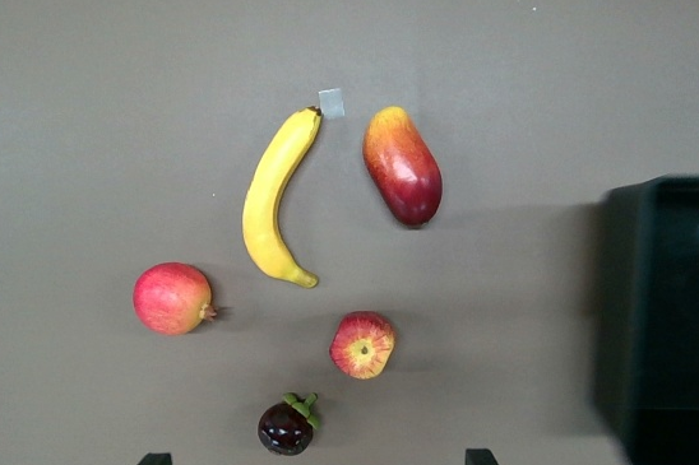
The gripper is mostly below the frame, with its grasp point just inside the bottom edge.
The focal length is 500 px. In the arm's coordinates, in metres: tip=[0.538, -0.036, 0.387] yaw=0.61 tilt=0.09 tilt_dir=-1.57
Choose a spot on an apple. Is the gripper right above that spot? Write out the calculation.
Apple: pixel (362, 344)
Going straight down, the gripper lands at: (363, 273)
Gap right in the image ≈ 0.001 m
Gap up in the image ≈ -0.064 m
Image right, in the arm's axes = (cos(yaw), sin(yaw)) = (cos(0.61), sin(0.61)) = (0.820, 0.573)
Image up, in the arm's axes = (-sin(yaw), cos(yaw)) = (-0.573, 0.820)
Move = gap right · image right + gap up · image up = 0.001 · (0.820, 0.573) + (-0.064) · (-0.573, 0.820) = (0.037, -0.052) m
Goal = tip + move = (0.538, -0.036) + (0.037, -0.052) = (0.575, -0.088) m
Length of the move = √(0.037² + (-0.052)²) = 0.064 m
Lined up (within 0.02 m)? 0.064 ≥ 0.02, so no
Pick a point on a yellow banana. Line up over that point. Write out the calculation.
Yellow banana: pixel (276, 194)
Going straight down, the gripper lands at: (363, 273)
Gap right in the image ≈ -0.088 m
Gap up in the image ≈ 0.089 m
Image right, in the arm's axes = (cos(yaw), sin(yaw)) = (cos(0.61), sin(0.61)) = (0.820, 0.573)
Image up, in the arm's axes = (-sin(yaw), cos(yaw)) = (-0.573, 0.820)
Move = gap right · image right + gap up · image up = -0.088 · (0.820, 0.573) + 0.089 · (-0.573, 0.820) = (-0.123, 0.023) m
Goal = tip + move = (0.538, -0.036) + (-0.123, 0.023) = (0.415, -0.013) m
Length of the move = √((-0.123)² + 0.023²) = 0.125 m
Lined up already (within 0.02 m)? 0.125 ≥ 0.02, so no
